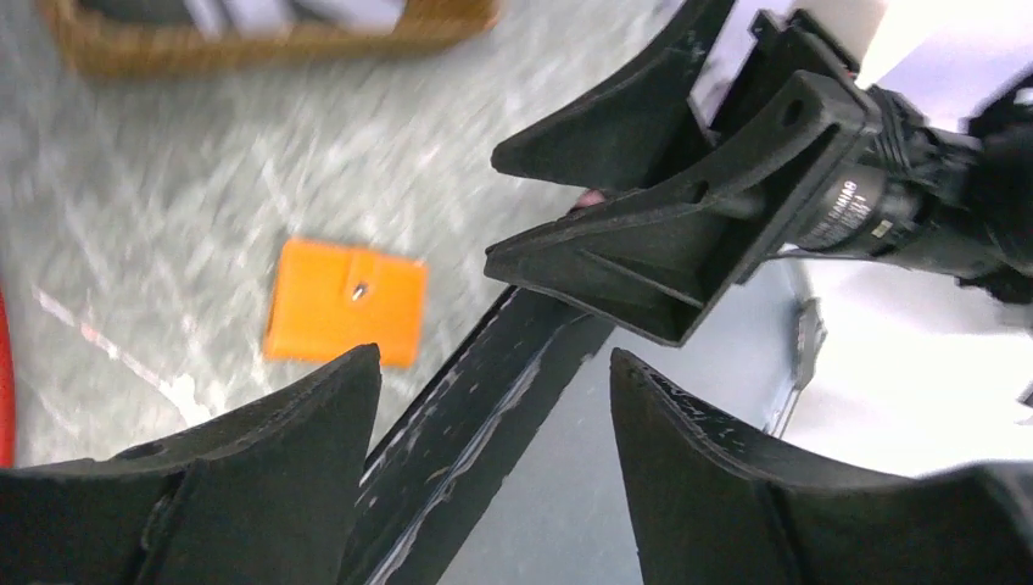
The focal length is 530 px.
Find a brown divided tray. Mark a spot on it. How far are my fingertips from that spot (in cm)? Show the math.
Where the fingertips would meet: pixel (493, 357), depth ≈ 14.9 cm
Brown divided tray: pixel (109, 49), depth ≈ 24.7 cm
Ahead = object depth − fingertip depth = 24.7 − 14.9 = 9.8 cm
Right of the fingertips ≈ -18.7 cm
Down from the fingertips ≈ -13.5 cm
Distance = √(ahead² + right² + down²) = √(9.8² + (-18.7)² + (-13.5)²) = 25.1 cm
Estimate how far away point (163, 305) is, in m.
0.30
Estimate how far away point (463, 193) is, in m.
0.44
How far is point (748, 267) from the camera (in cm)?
17.6
